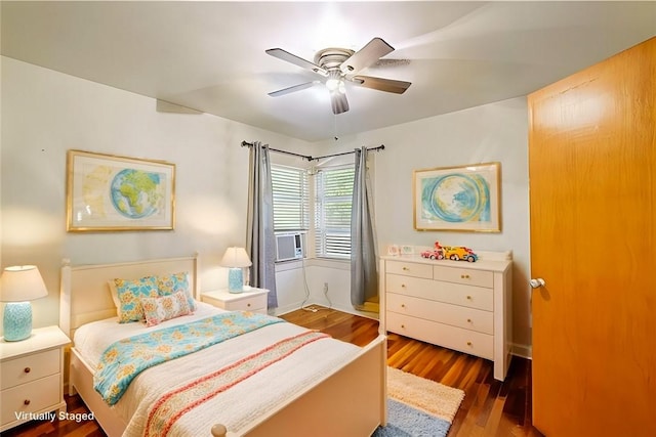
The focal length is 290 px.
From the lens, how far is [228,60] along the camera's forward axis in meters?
2.21

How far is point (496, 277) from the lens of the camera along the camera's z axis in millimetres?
2598

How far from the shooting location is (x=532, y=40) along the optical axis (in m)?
1.94

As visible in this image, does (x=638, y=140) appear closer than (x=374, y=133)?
Yes

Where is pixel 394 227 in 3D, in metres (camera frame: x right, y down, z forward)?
(0.87, 0.12, 3.85)

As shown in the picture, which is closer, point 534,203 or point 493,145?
point 534,203

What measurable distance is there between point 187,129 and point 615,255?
3.60 meters

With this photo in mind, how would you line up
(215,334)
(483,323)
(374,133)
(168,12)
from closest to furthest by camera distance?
(168,12), (215,334), (483,323), (374,133)

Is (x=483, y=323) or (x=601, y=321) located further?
(x=483, y=323)

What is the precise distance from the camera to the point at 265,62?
223 cm

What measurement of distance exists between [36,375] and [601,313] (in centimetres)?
343

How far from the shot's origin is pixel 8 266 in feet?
7.08

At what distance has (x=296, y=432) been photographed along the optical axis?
1.22 meters

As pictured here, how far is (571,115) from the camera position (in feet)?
5.46

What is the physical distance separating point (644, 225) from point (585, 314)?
548 mm

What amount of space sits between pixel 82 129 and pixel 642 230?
3826 millimetres

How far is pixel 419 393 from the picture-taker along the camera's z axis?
7.48 ft

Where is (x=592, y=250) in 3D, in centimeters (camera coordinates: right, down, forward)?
(142, 17, 157)

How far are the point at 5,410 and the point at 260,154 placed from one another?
3.00 m

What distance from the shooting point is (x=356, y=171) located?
13.2 feet

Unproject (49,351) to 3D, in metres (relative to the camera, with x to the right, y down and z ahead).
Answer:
(-1.89, 0.91, 1.99)

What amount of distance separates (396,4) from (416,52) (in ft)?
1.79

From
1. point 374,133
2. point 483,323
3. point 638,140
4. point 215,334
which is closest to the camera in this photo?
point 638,140
